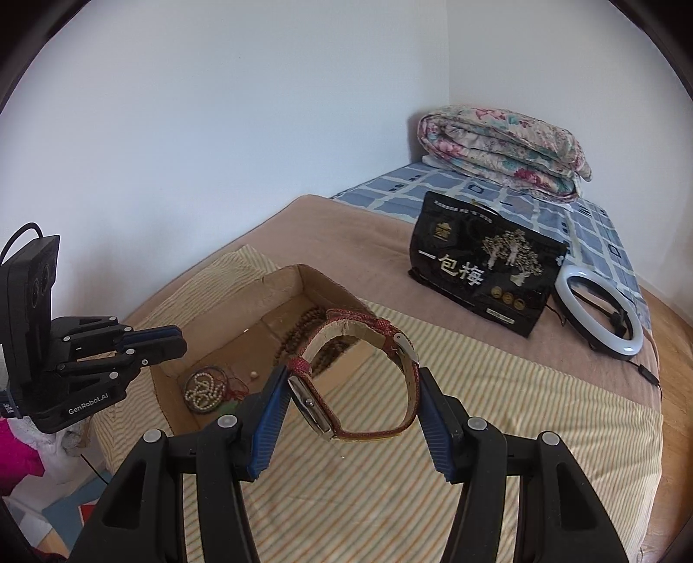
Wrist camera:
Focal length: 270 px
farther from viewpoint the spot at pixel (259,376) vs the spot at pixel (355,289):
spot at pixel (355,289)
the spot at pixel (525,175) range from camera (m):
0.784
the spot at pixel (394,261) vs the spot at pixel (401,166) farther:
spot at pixel (401,166)
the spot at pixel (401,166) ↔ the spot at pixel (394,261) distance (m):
0.763
